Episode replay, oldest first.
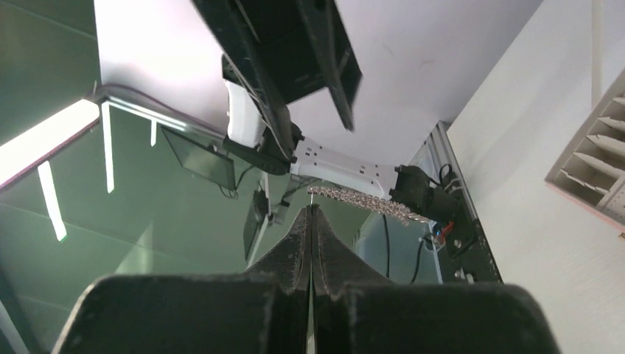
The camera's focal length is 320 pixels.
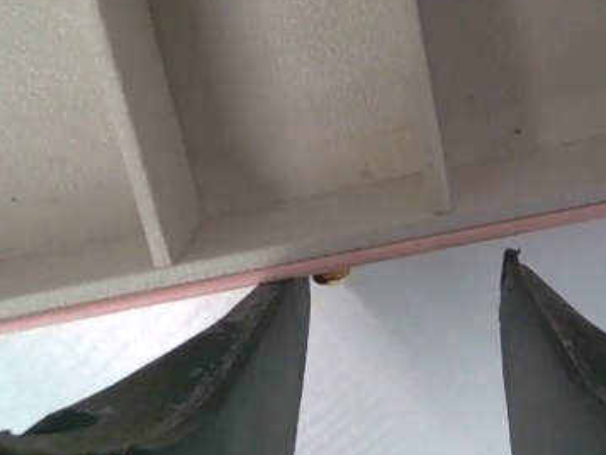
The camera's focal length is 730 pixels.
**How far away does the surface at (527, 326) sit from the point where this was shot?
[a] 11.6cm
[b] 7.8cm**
a

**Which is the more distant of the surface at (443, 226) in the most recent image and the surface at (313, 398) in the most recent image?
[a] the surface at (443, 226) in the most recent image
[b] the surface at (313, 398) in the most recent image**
b

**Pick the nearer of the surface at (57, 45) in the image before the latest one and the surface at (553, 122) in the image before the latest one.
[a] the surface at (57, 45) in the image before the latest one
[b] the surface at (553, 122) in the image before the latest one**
b

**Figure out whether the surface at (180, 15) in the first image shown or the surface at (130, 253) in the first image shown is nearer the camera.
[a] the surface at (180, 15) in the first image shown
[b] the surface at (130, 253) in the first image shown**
a

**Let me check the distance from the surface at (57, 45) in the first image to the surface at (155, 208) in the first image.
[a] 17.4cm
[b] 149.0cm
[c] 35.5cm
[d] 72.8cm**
d

